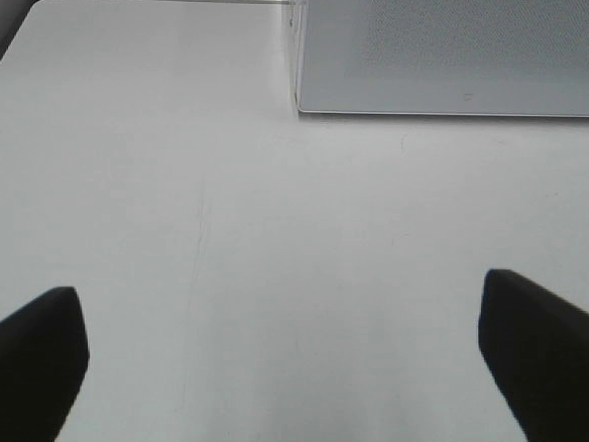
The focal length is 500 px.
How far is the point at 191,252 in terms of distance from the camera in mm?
426

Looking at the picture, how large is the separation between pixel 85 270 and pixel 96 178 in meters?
0.10

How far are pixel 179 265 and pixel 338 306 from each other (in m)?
0.14

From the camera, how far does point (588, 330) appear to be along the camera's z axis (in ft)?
0.30

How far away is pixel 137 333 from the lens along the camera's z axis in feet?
1.25

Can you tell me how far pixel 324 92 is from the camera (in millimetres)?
502

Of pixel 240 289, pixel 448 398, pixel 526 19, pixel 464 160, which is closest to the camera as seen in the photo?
pixel 448 398

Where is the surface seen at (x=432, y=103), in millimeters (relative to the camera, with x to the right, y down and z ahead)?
(145, -124, 523)

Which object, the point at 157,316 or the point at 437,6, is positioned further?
the point at 437,6

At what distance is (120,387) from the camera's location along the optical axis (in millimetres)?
356

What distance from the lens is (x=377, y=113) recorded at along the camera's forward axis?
1.741 ft

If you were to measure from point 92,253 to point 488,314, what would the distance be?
37.1cm

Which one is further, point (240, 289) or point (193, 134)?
point (193, 134)

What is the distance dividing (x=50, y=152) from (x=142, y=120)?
9.6 centimetres

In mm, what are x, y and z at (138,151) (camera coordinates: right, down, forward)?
(-157, -70, 498)

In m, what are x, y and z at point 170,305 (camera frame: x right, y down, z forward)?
(-0.097, 0.066, 0.396)

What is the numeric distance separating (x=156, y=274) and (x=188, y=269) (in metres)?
0.03

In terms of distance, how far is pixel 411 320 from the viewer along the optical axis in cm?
39.8

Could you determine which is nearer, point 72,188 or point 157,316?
point 157,316

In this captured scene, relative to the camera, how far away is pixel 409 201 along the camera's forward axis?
472mm

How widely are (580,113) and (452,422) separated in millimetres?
374

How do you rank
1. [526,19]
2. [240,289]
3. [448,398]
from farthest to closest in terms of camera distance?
[526,19] → [240,289] → [448,398]

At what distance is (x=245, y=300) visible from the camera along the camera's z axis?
401 mm
